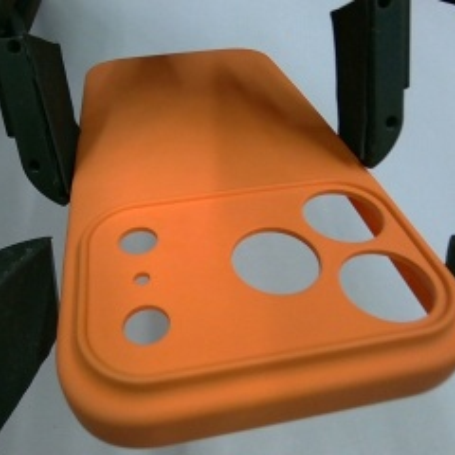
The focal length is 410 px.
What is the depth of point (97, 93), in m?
0.14
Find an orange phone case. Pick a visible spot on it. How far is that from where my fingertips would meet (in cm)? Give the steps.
Where the fingertips would meet: at (244, 258), depth: about 11.2 cm
Orange phone case: at (211, 148), depth: about 10.0 cm
Forward = object depth - fingertip depth = 10.0 - 11.2 = -1.2 cm
Right of the fingertips: about -0.9 cm
Down from the fingertips: about -2.8 cm
Straight-line distance = sqrt(forward^2 + right^2 + down^2) = sqrt((-1.2)^2 + (-0.9)^2 + (-2.8)^2) = 3.2 cm
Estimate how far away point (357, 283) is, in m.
0.24
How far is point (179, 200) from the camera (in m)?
0.09
